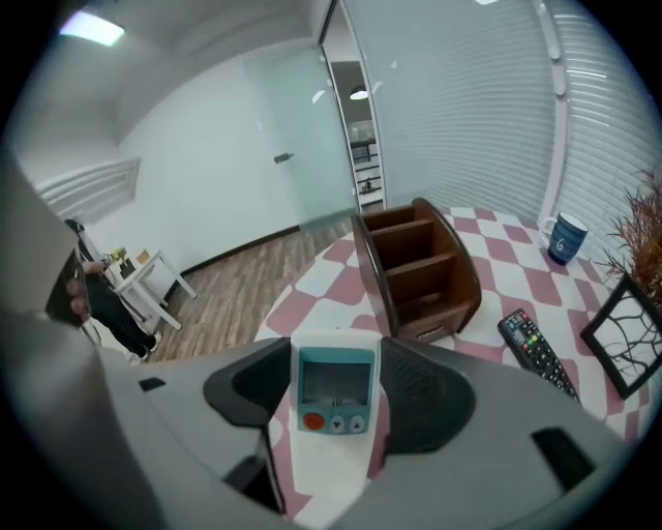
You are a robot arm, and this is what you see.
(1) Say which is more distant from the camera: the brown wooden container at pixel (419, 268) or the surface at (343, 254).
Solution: the surface at (343, 254)
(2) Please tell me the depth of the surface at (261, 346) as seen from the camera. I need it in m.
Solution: about 0.071 m
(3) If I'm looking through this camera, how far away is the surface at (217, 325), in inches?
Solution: about 48.7 in
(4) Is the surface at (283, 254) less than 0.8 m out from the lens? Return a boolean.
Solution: false
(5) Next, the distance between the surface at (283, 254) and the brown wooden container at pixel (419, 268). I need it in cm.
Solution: about 191.6 cm
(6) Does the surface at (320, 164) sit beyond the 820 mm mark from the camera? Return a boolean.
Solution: true
